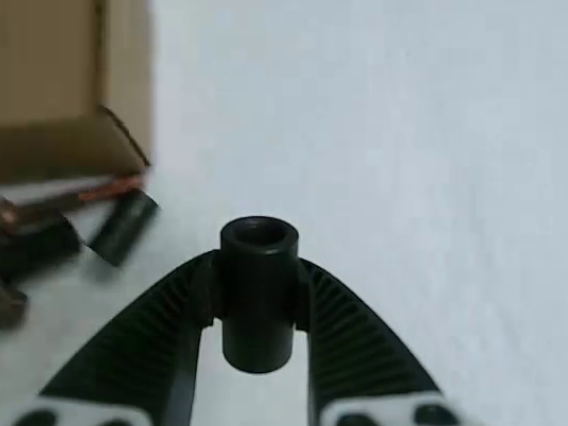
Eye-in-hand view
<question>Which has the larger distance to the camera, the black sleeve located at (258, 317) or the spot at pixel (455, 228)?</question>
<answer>the spot at pixel (455, 228)</answer>
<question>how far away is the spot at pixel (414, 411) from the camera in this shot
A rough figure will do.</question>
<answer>about 79 millimeters</answer>
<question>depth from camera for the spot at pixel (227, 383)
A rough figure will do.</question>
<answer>about 209 millimeters</answer>
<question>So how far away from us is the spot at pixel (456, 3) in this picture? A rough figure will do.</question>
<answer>about 274 millimeters</answer>
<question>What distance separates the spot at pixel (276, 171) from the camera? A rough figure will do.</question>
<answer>about 244 millimeters</answer>
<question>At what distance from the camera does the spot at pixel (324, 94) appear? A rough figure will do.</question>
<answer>about 259 millimeters</answer>
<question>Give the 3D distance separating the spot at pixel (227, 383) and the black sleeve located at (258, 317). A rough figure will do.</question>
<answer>about 94 millimeters</answer>
